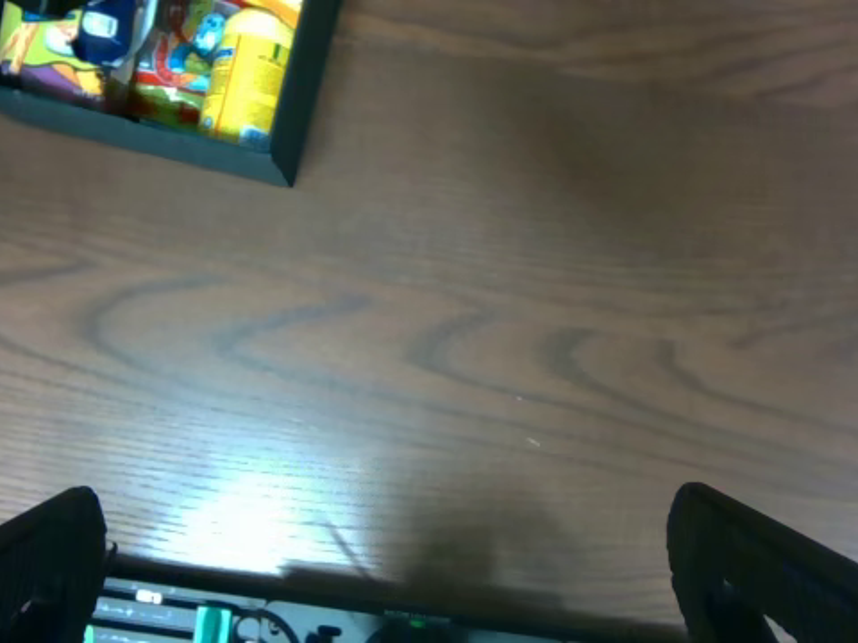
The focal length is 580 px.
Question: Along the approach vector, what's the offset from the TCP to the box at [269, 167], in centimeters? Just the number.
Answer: 30.4

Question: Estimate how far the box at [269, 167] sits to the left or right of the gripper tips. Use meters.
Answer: left: 0.071

